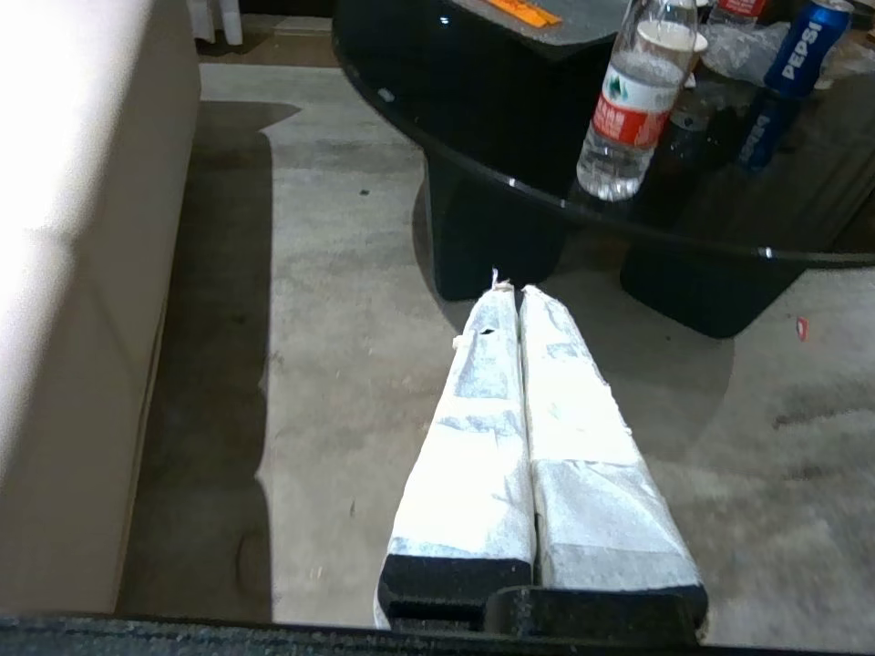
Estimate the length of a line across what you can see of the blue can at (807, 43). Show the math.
Real size ≈ 5.7 cm
Edges: (787, 32), (826, 55)
Size in the image = √((826 - 787)² + (55 - 32)²) = 45 px
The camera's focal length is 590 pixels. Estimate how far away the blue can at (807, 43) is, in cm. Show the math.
Distance from the camera = focal length × real size / size in the image = 590 × 5.7 / 45 = 74.7 cm
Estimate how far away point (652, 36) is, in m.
0.469
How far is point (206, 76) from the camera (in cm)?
150.6
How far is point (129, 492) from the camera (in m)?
0.592
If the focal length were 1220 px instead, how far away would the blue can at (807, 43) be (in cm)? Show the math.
Distance from the camera = focal length × real size / size in the image = 1220 × 5.7 / 45 = 154.5 cm
